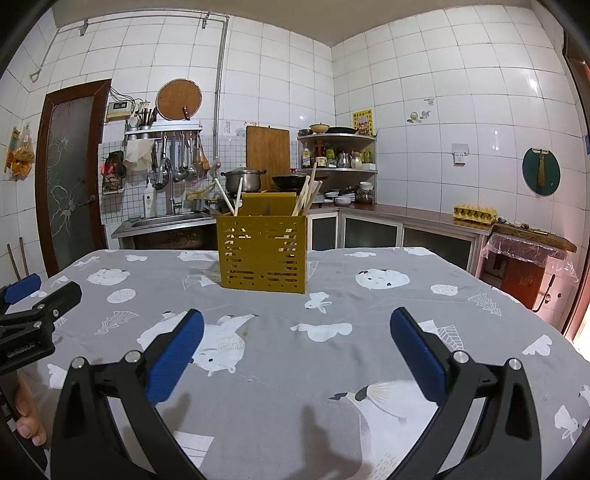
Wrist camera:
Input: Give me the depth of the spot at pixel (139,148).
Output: About 1155 mm
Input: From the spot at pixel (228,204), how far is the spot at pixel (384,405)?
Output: About 415 mm
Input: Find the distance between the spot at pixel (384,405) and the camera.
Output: About 153 mm
